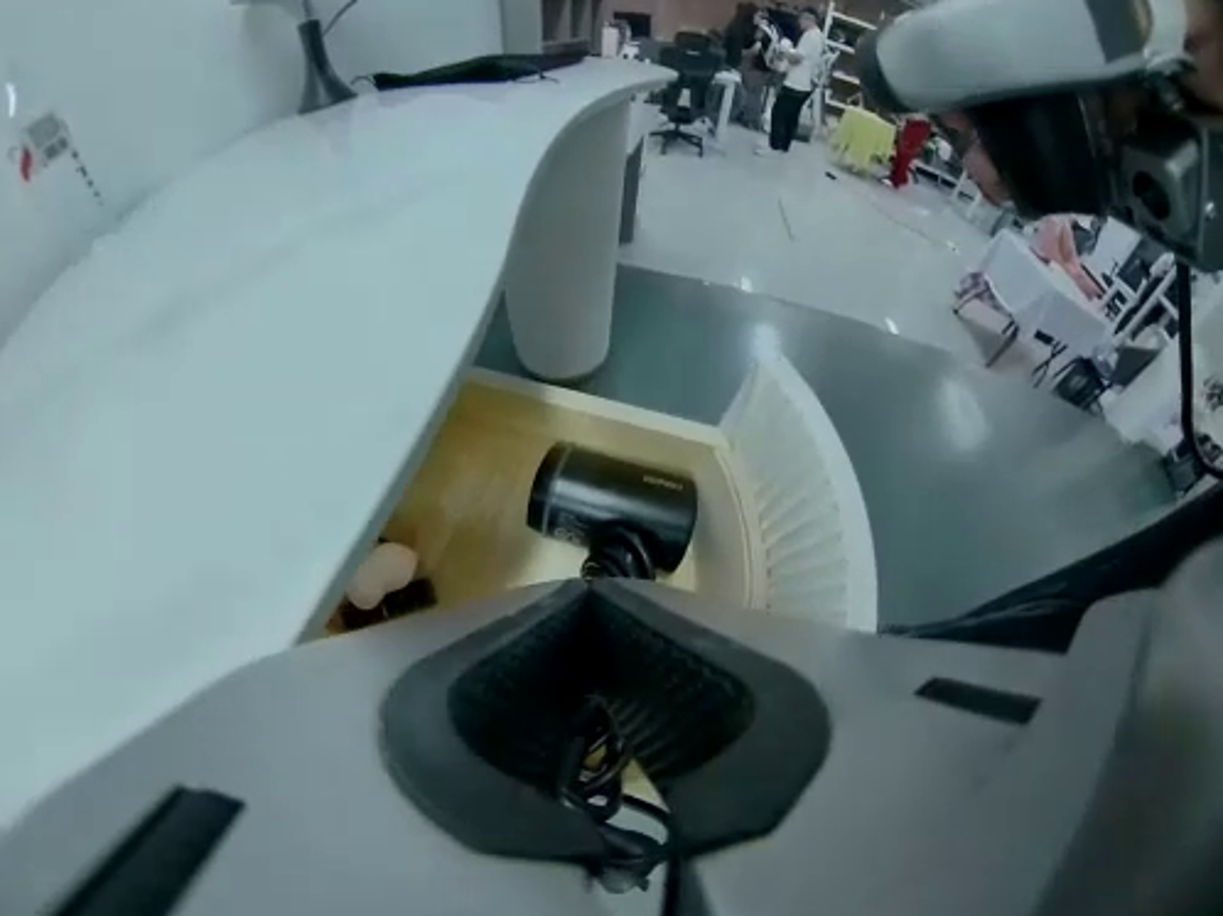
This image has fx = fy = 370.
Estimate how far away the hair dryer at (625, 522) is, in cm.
25.3
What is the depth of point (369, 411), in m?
0.09
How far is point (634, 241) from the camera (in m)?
2.04
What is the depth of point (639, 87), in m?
0.43
